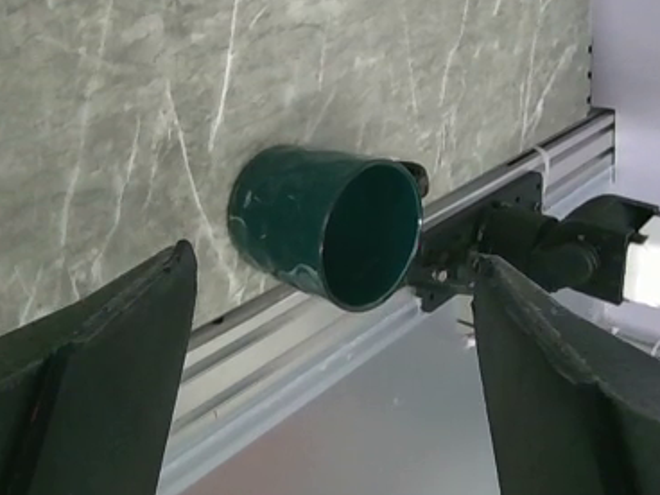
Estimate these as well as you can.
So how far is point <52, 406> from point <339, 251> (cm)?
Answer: About 36.8 centimeters
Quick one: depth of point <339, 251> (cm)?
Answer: About 45.1 centimeters
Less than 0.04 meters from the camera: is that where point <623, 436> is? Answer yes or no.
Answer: No
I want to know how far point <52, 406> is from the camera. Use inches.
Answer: About 3.4 inches
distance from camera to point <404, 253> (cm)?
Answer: About 43.3 centimeters
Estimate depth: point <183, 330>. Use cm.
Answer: About 14.4 centimeters
